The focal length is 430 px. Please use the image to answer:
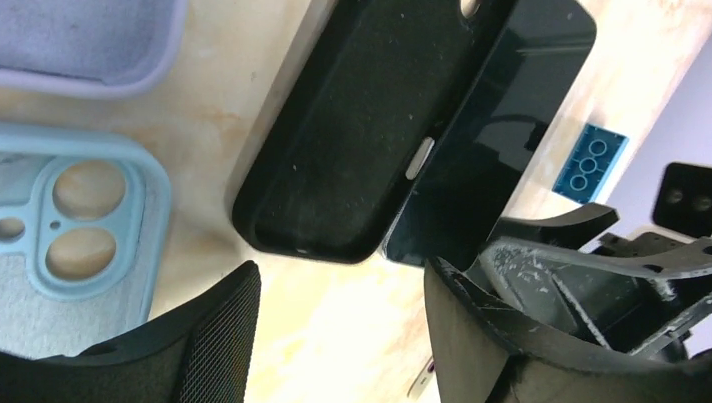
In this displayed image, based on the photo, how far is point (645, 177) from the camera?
24.64 inches

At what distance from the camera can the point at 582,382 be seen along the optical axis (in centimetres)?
5.3

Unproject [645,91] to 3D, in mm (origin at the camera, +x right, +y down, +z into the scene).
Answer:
(303, -115, 460)

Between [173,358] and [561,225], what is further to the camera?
[561,225]

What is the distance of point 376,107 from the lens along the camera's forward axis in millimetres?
159

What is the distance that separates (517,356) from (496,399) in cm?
1.5

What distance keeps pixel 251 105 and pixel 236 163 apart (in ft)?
0.06

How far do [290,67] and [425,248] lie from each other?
0.14m

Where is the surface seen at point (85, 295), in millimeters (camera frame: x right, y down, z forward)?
(-73, 25, 112)

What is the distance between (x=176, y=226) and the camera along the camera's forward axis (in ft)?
0.42

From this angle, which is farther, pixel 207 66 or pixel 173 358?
pixel 207 66

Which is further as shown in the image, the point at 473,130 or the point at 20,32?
the point at 473,130

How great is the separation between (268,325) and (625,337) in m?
0.16

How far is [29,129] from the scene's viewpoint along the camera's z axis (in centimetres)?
8.6

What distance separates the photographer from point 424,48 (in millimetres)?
163

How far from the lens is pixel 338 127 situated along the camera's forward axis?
151 millimetres

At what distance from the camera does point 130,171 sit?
0.351 ft

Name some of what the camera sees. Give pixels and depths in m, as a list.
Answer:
- black phone case (353, 121): 0.155 m
